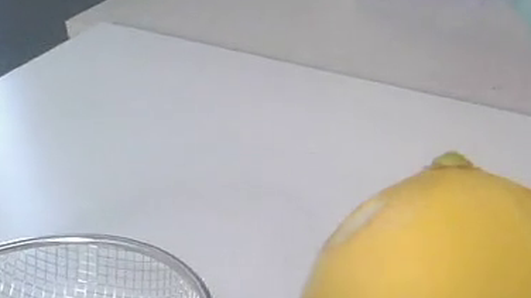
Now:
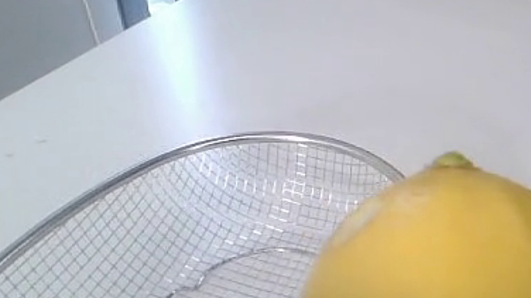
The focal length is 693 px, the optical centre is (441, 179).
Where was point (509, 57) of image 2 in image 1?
[323, 135]
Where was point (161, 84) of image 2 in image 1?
out of view
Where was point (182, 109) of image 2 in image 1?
out of view
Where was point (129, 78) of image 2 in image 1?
out of view
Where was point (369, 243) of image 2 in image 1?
moved
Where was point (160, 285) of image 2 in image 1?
out of view
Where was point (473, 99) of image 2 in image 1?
[285, 180]
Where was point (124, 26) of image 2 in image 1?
out of view
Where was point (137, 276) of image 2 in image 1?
out of view
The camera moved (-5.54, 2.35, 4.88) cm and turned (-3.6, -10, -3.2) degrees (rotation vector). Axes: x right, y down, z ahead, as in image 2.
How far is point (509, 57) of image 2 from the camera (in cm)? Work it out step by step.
Same point in image 1: (323, 135)
Lens distortion: small
Without the rotation = (323, 135) rotated by (3.6, 10, 3.2) degrees = (449, 89)
Shift in x = 449 − 509 = -60 px
Pixels from centre = 449 − 441 = 8 px
Depth = (focal length × move right − pixels from centre × move ahead) / shift = (693 × (-5.54) − 8 × 4.88) / (-60) = (-3839.22 − 39.04) / (-60) = -3878.26 / (-60) = 64.6 cm
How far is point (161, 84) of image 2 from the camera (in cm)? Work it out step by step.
Same point in image 1: out of view, so can't triangulate
Depth by eye ≈ 58.1 cm
